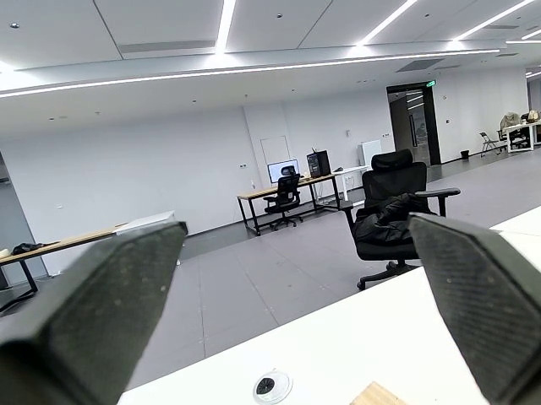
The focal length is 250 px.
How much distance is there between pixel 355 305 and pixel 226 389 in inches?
10.51

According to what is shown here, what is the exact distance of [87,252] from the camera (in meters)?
0.062

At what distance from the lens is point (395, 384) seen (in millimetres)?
325

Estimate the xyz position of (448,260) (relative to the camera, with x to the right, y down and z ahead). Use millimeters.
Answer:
(47, 12, 71)

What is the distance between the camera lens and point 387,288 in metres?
0.524

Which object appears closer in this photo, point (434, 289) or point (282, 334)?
point (434, 289)

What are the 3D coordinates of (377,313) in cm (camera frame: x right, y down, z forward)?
(17.6, 17.6, 46.2)

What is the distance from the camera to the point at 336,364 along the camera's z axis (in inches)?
14.59

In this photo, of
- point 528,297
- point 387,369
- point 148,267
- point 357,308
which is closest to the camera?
point 528,297

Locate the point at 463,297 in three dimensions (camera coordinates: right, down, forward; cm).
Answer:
(4.7, 2.1, 6.6)

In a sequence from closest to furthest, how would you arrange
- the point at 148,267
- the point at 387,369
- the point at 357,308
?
the point at 148,267
the point at 387,369
the point at 357,308

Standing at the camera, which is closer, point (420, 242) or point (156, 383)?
point (420, 242)

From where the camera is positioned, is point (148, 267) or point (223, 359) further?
point (223, 359)

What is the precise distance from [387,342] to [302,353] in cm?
13.2

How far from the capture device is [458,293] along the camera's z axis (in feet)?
0.223

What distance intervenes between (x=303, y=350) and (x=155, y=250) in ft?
1.308

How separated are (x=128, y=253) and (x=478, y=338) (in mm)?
88

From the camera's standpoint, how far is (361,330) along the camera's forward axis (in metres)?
0.429

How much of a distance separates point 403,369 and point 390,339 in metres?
0.056

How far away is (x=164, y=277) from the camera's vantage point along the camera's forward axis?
76 mm

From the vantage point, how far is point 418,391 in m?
0.308

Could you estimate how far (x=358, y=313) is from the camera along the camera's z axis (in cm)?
46.9
